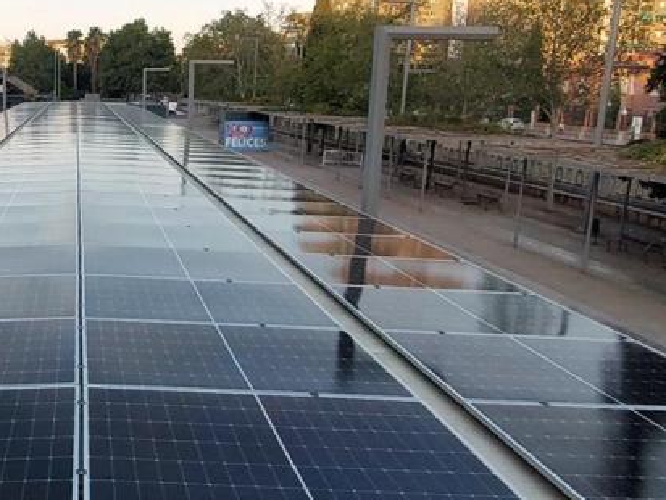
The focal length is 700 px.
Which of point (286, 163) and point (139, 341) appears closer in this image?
point (139, 341)

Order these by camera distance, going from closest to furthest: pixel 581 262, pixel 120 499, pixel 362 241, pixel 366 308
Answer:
pixel 120 499, pixel 366 308, pixel 362 241, pixel 581 262

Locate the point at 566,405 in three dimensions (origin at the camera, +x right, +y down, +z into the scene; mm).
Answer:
(1858, 1339, 7624)

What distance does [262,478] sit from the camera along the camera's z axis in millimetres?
5252

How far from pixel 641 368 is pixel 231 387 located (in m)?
4.52

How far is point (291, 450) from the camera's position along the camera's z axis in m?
5.74

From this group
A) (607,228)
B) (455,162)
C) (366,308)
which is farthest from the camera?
(455,162)

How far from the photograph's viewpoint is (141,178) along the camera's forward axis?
18841 mm

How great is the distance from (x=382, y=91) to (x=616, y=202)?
16955mm

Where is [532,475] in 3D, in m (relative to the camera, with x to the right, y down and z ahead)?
(1.29, 1.63, 6.30)

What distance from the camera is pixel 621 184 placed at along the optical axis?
37222 millimetres

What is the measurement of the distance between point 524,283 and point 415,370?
14266 millimetres

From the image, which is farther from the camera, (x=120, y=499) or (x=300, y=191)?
(x=300, y=191)

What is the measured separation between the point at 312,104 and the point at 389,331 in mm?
44623

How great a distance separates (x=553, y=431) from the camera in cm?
703

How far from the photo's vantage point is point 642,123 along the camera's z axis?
68163mm

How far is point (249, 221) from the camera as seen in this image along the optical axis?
14.2 meters

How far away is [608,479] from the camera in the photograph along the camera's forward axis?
250 inches

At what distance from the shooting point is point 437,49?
49.0m

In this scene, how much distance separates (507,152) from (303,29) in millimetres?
38561

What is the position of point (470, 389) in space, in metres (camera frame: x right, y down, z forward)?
(1.08, 1.26, 7.59)

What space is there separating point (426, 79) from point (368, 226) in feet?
91.9
